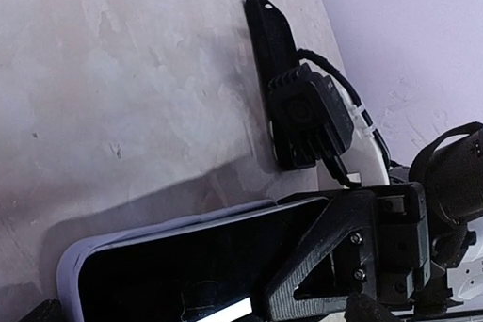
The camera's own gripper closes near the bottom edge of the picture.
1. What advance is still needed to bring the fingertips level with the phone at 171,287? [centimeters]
1.9
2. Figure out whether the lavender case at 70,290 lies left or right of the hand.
left
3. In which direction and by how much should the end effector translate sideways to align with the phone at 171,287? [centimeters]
1.2 left
